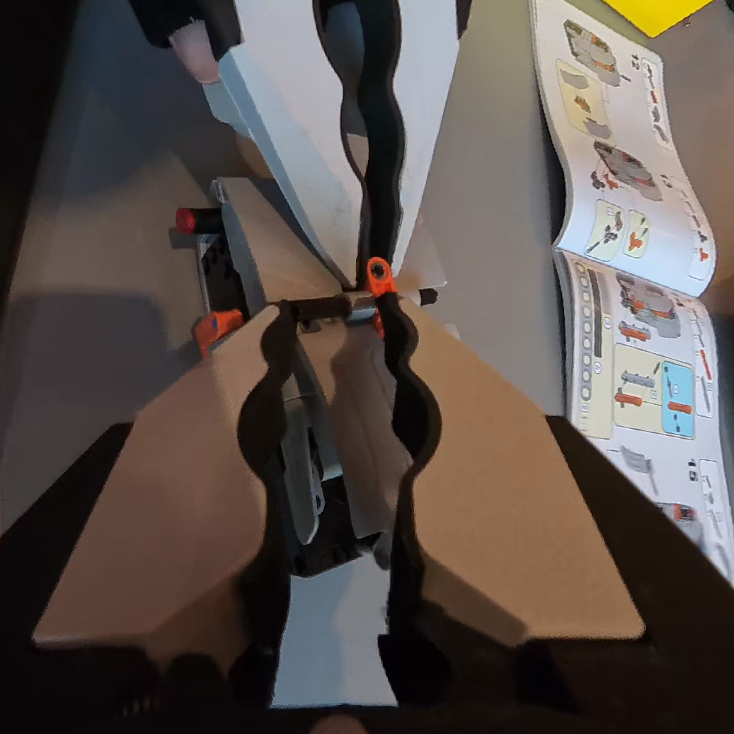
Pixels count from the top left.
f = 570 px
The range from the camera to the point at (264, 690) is 17.5 centimetres.
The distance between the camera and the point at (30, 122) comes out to 16.6 centimetres.
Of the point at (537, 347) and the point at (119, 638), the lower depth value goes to the point at (119, 638).
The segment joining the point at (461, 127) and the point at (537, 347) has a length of 11.6 centimetres.
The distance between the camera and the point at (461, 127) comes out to 28.6 centimetres.
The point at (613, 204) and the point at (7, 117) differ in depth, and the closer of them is the point at (7, 117).
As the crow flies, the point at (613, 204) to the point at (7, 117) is 28.1 centimetres.
